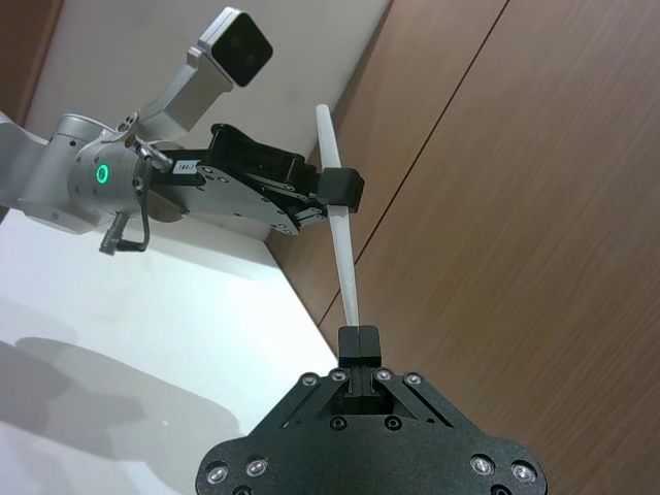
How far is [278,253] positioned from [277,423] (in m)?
0.792

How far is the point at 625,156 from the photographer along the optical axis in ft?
1.309

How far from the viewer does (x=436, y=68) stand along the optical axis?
2.161 feet

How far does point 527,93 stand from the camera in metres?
0.507

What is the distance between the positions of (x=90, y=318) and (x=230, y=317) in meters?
0.195

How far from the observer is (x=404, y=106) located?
70.4 cm

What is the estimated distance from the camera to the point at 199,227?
83.7 cm

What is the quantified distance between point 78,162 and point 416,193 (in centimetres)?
46.1

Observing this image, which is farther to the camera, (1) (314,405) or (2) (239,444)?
(1) (314,405)

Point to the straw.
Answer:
(345, 259)

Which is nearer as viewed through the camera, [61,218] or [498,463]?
[498,463]

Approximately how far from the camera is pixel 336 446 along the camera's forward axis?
11.0 cm

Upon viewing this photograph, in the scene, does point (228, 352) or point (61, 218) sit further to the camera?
point (228, 352)

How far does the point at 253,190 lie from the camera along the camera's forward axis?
0.222m

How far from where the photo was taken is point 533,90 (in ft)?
1.645

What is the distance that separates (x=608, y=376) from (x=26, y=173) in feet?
1.726

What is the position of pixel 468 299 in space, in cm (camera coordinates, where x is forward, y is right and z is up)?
(51.1, 17.2, -6.6)

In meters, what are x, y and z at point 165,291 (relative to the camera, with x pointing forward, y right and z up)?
(0.584, -0.241, -0.064)
